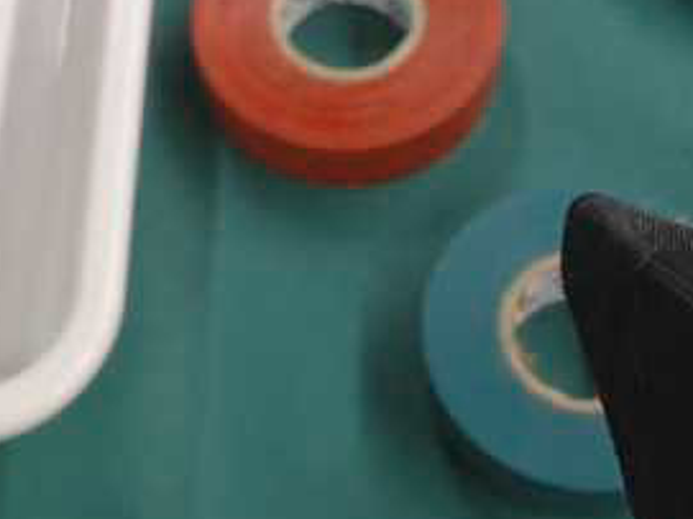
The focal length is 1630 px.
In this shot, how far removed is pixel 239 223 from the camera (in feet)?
1.257

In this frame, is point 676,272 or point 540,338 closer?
point 676,272

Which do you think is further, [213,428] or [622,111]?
[622,111]

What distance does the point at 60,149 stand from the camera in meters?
0.390

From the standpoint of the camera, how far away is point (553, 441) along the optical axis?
13.45 inches

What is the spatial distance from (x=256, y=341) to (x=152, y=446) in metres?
0.034

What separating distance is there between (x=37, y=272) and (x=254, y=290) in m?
0.051

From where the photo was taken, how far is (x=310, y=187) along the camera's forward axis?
38.7 centimetres

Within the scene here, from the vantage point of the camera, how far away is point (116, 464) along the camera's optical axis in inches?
14.09

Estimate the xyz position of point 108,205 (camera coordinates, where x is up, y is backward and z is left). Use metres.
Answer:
(0.011, -0.338, 0.050)

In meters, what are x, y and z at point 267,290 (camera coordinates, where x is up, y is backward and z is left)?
(-0.007, -0.376, 0.018)

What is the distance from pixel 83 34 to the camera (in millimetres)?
402

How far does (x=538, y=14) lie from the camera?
40.8 cm

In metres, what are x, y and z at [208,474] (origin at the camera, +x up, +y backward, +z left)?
(-0.047, -0.357, 0.030)

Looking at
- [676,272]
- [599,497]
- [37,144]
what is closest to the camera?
[676,272]

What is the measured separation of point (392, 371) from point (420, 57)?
0.244 ft

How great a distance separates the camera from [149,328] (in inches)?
14.63

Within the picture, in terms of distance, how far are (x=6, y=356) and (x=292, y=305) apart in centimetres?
6.6

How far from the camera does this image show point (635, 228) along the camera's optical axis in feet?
0.481

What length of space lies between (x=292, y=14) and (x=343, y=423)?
0.339 ft

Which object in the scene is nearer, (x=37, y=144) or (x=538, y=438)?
(x=538, y=438)

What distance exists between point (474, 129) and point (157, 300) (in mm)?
87

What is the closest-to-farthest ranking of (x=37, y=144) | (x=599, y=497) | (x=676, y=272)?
(x=676, y=272)
(x=599, y=497)
(x=37, y=144)
